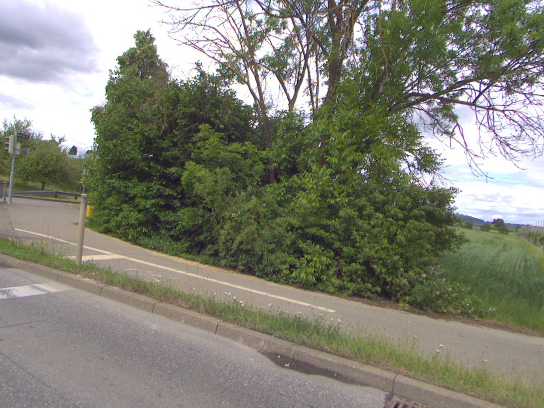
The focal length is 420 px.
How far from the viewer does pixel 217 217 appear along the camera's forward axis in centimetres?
1150

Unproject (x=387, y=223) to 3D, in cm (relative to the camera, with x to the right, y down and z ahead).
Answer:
(275, 44, 1039)

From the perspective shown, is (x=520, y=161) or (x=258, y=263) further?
(x=520, y=161)

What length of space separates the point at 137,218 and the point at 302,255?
5.26 m

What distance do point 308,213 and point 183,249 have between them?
392 cm

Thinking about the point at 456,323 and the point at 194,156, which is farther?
the point at 194,156

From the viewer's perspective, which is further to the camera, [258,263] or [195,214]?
[195,214]

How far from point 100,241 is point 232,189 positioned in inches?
166

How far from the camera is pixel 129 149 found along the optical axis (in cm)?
1294

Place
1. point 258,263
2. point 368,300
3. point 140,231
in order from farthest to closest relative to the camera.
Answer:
1. point 140,231
2. point 258,263
3. point 368,300

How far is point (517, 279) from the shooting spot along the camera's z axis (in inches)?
657

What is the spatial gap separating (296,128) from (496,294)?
743cm

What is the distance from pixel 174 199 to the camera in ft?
43.5

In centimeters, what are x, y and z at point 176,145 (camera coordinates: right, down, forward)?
(-332, -196, 1451)

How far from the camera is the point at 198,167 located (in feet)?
38.1

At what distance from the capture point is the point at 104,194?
46.5ft

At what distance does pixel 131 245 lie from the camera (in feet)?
41.4

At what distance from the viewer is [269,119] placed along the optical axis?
14.6 m

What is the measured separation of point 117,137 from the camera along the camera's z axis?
46.3 feet

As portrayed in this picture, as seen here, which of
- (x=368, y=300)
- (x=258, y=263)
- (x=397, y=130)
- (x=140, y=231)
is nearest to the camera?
(x=368, y=300)

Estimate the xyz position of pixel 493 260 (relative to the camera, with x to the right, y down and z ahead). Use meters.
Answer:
(12.48, 3.09, 24.99)

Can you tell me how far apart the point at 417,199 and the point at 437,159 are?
1.97 m

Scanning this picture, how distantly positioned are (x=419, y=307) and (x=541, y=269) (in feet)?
60.7
